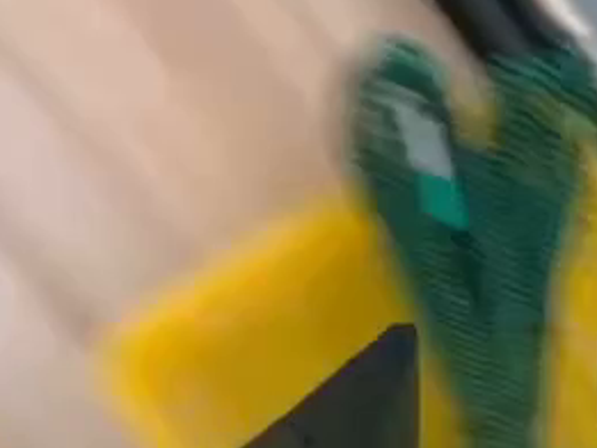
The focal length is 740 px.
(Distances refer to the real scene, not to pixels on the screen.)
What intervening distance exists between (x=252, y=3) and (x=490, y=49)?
0.223 ft

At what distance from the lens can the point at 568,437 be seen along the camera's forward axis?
20.6 centimetres

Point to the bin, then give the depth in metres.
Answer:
(211,382), 0.160 metres

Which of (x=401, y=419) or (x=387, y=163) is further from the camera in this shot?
(x=387, y=163)

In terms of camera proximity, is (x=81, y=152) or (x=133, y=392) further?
(x=81, y=152)

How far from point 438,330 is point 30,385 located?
0.102 meters

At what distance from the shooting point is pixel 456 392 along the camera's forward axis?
15.7 centimetres

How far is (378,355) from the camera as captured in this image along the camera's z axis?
9.0cm

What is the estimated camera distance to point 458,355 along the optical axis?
6.03 inches

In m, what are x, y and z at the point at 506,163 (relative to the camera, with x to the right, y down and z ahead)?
(0.043, -0.012, 0.147)

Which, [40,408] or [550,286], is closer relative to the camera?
[550,286]

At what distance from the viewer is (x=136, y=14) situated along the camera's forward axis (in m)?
0.203

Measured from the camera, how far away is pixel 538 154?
5.80 inches

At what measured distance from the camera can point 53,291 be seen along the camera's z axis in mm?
196

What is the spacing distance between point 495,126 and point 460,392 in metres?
0.057

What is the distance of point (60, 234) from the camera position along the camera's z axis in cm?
19.7

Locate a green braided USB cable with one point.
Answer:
[486, 245]

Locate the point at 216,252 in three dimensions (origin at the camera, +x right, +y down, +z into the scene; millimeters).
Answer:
(-20, 7, 202)

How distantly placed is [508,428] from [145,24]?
13.7cm
